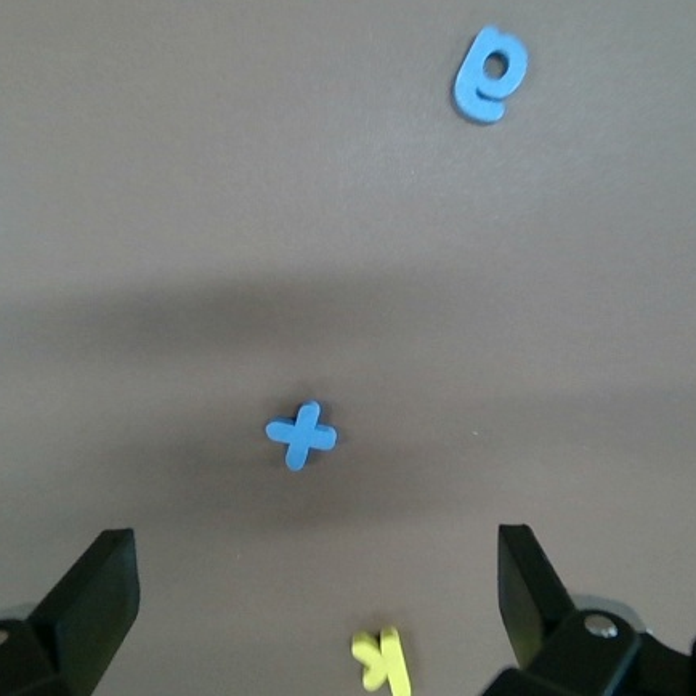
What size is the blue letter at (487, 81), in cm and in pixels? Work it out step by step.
Physical size: about 3.5 cm
Endpoints: (470, 117), (510, 35)
Apparent size = sqrt((510 - 470)^2 + (117 - 35)^2) = 91 px
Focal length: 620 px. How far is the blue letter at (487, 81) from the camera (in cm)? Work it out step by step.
Distance from the camera = focal length * physical size / apparent size = 620 * 3.5 / 91 = 23.8 cm
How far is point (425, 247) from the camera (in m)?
0.261
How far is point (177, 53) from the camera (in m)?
0.250
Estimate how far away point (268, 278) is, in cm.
26.3
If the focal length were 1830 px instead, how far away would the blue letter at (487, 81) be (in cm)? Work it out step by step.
Distance from the camera = focal length * physical size / apparent size = 1830 * 3.5 / 91 = 70.4 cm
